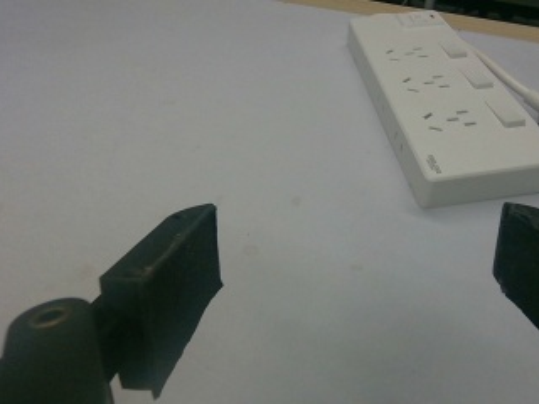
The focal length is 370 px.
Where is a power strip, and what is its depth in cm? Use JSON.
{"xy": [475, 152], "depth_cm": 21.6}
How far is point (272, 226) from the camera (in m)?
0.214
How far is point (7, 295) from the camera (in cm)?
18.7
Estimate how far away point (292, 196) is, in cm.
22.9
